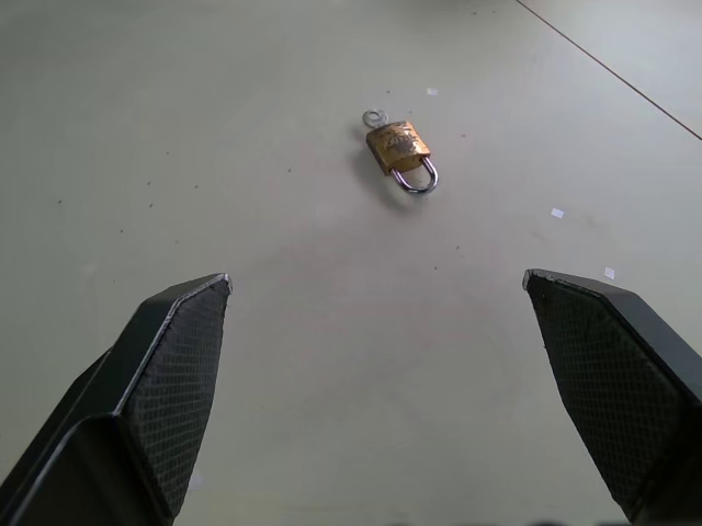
farther of the spot at pixel 200,419 and the key at pixel 375,115 - The key at pixel 375,115.
estimated 3D distance, the spot at pixel 659,446 to the key at pixel 375,115 - 18.7 centimetres.
which nearer the spot at pixel 397,343 vs the spot at pixel 357,212 - The spot at pixel 397,343.
true distance the spot at pixel 407,210 to the spot at pixel 200,419 - 13.1 centimetres.
which nearer the spot at pixel 595,212 vs the spot at pixel 565,32 - The spot at pixel 595,212.
depth of the spot at pixel 407,210 - 18.7 centimetres.
distance from the spot at pixel 357,212 to the spot at pixel 595,212 - 10.4 centimetres.
the spot at pixel 565,32–the spot at pixel 397,343 distance - 24.0 centimetres.
